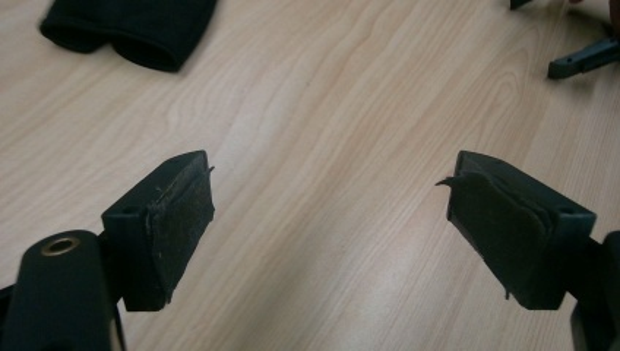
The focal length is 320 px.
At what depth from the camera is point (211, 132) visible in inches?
7.46

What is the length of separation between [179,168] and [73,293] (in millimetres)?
39

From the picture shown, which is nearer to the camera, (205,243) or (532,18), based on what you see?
(205,243)

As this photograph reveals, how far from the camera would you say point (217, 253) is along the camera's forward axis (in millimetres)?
162

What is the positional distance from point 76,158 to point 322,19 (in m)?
0.192

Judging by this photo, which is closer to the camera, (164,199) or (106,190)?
(164,199)

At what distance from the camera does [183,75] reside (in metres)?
0.203

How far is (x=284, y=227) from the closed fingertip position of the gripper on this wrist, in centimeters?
7.1

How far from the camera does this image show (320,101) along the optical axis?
21.3 centimetres

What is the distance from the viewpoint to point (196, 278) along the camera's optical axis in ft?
0.511

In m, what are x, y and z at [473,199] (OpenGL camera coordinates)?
(0.047, -0.007, -0.092)

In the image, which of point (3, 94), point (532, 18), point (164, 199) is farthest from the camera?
point (532, 18)

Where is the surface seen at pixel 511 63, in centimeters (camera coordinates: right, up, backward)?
(16.9, 9.4, -26.5)

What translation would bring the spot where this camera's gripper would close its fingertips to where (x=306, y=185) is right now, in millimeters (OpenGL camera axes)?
(-12, -3, -74)

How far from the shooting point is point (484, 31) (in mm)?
277

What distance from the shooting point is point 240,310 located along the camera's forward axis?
0.504 ft

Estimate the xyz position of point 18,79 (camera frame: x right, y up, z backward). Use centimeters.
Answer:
(-16.9, 5.6, -18.3)

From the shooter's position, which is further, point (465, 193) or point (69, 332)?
point (465, 193)

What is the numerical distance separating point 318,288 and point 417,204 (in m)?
0.080

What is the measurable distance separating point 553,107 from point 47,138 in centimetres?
34.8

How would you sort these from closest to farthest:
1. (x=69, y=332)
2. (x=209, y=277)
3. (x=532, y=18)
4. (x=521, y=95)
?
(x=69, y=332)
(x=209, y=277)
(x=521, y=95)
(x=532, y=18)

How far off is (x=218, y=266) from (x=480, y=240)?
0.397ft

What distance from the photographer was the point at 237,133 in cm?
19.2

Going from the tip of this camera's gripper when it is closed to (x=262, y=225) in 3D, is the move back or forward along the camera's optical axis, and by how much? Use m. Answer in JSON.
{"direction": "forward", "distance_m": 0.060}

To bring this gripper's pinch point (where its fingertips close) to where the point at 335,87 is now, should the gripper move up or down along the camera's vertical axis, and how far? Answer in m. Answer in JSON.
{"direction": "up", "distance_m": 0.063}

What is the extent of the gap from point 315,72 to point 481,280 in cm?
16.8

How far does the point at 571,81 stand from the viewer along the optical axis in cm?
26.9
